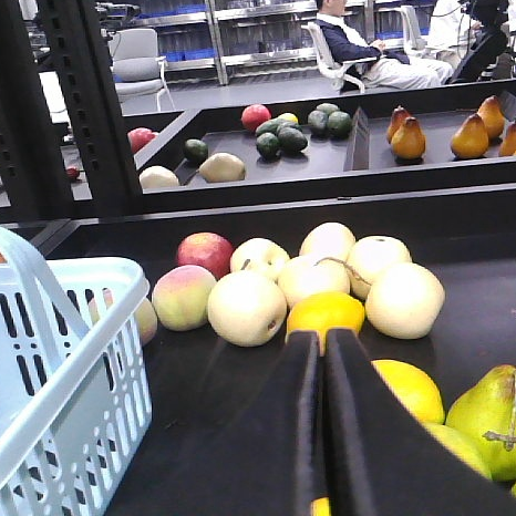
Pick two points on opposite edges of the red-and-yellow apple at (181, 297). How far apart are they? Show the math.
Actual size ≈ 7.9 cm
Edge pixels: (173, 330), (189, 265)
Size in pixels = √((189 - 173)² + (330 - 265)²) = 67 px
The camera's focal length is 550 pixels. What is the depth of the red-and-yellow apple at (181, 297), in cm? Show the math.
Depth = focal length × actual size / size in pixels = 550 × 7.9 / 67 = 64.9 cm
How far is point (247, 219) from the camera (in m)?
0.808
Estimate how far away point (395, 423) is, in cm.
8.1
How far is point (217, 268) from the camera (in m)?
0.711
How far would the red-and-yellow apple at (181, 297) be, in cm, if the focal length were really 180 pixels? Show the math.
Depth = focal length × actual size / size in pixels = 180 × 7.9 / 67 = 21.2 cm
